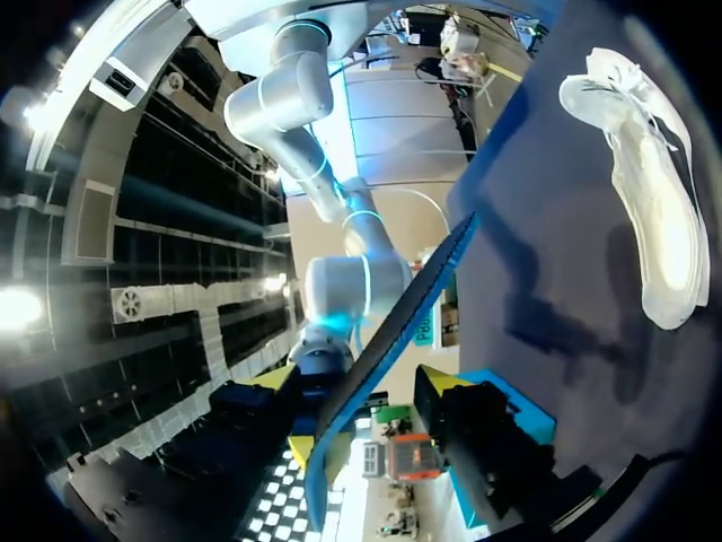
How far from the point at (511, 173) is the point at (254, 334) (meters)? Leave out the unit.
7.333
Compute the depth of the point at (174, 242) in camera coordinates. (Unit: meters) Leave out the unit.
4.011
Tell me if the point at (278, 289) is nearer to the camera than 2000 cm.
Yes
